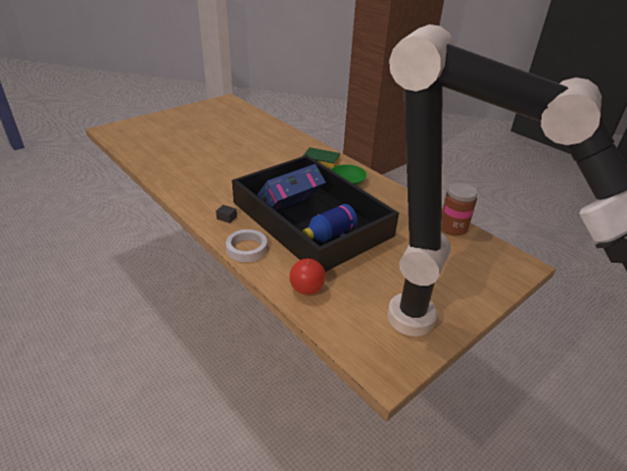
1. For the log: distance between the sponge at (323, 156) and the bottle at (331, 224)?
Roughly 1.4 feet
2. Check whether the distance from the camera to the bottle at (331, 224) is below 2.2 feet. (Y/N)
N
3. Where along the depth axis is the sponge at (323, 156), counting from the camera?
Roughly 5.0 feet
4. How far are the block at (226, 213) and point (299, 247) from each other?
Roughly 0.8 feet
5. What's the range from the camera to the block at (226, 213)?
Roughly 4.0 feet
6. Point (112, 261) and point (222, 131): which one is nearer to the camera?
Point (222, 131)
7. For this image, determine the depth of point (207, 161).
Roughly 4.9 feet
